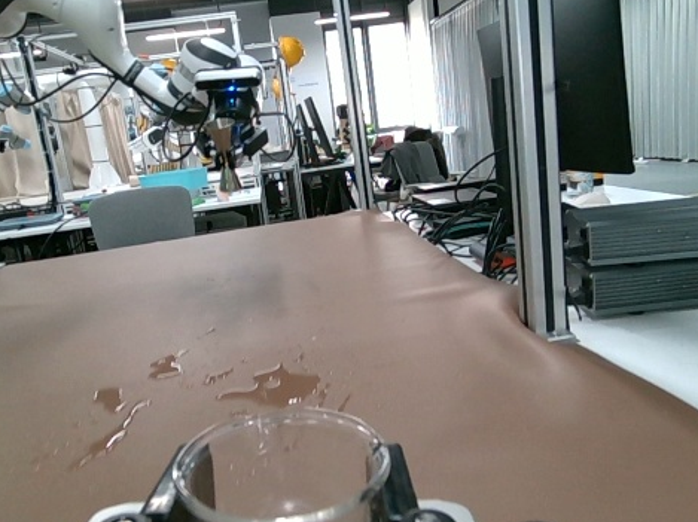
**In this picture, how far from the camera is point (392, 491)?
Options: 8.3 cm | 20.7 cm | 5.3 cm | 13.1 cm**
13.1 cm

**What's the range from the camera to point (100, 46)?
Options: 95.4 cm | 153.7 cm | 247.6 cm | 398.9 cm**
95.4 cm

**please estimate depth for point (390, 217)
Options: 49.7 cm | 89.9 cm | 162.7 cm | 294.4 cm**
162.7 cm

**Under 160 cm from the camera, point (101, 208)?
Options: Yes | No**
No

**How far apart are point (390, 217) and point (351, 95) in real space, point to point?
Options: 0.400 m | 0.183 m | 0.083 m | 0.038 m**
0.400 m

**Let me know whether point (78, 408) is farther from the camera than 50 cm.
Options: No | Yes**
Yes

